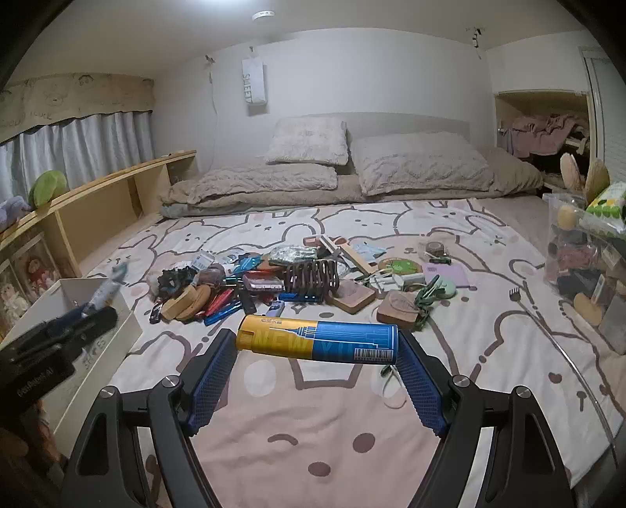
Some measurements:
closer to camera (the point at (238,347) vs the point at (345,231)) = point at (238,347)
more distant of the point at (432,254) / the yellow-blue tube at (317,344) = point at (432,254)
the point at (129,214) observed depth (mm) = 1001
